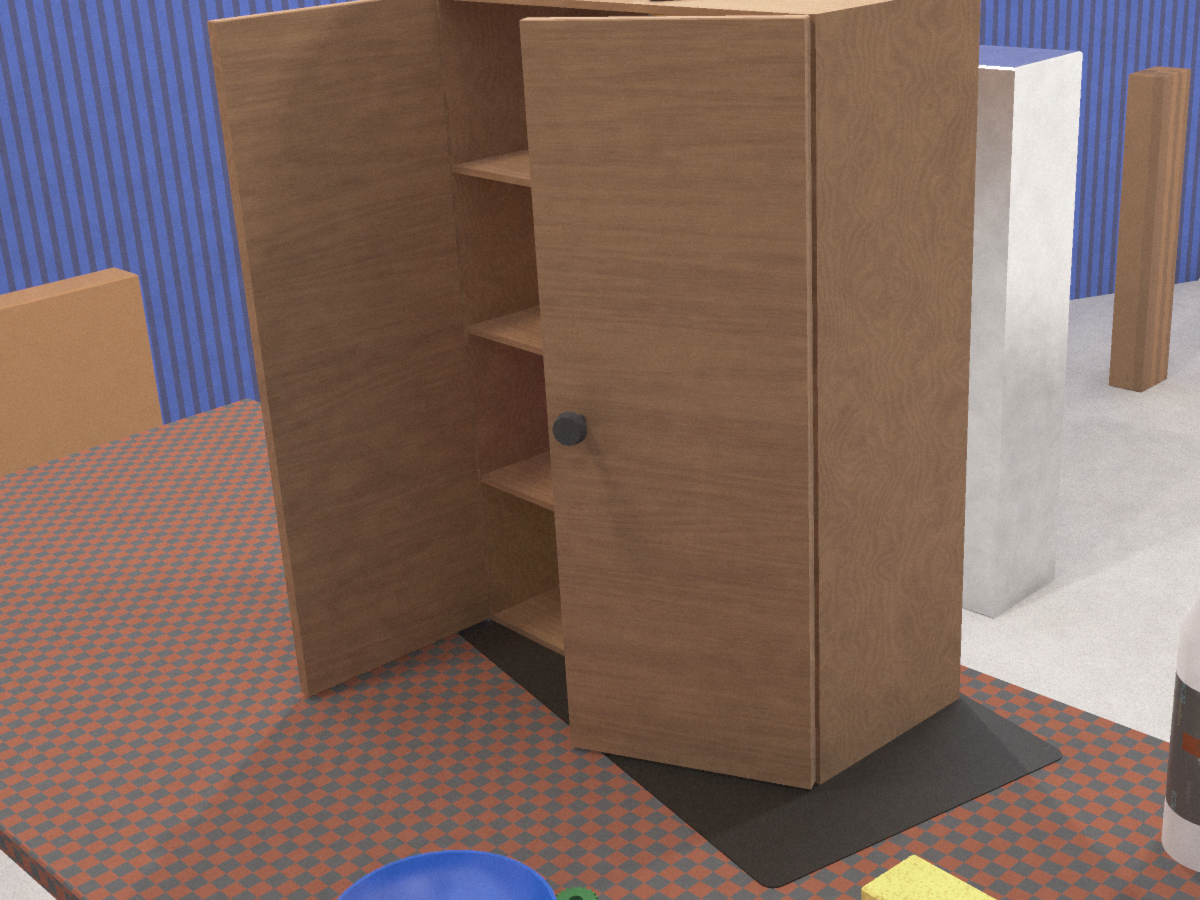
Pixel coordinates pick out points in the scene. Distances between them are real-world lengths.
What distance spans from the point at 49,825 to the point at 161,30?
3.351 meters

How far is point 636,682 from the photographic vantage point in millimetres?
1358

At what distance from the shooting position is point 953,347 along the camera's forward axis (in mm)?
1318

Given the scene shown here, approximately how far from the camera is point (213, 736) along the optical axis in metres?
1.468

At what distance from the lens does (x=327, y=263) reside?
55.71 inches

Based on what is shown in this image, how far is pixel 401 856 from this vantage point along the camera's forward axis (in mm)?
1280

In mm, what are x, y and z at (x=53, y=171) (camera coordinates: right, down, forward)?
(-1472, -750, 4328)

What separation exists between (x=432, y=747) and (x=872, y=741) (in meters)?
0.386

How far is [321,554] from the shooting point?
148.7 centimetres

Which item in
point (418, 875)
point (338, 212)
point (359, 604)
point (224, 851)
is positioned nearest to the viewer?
point (418, 875)

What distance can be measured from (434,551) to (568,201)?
0.478m

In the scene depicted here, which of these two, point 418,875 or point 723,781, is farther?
point 723,781

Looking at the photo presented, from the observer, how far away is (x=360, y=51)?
1386 mm

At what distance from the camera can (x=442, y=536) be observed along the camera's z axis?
5.181 ft

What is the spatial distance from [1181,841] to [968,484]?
2.138 meters

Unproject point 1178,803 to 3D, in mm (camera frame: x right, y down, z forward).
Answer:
(434, 265, 1204)

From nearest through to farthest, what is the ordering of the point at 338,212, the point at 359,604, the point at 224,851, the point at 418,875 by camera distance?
the point at 418,875 < the point at 224,851 < the point at 338,212 < the point at 359,604

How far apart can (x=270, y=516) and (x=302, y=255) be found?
2.005 feet

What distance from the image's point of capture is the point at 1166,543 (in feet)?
12.015

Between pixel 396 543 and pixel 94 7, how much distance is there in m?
3.168

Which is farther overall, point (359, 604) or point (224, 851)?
point (359, 604)

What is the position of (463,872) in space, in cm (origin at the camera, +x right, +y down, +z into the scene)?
(-10.3, 31.8, 120.8)
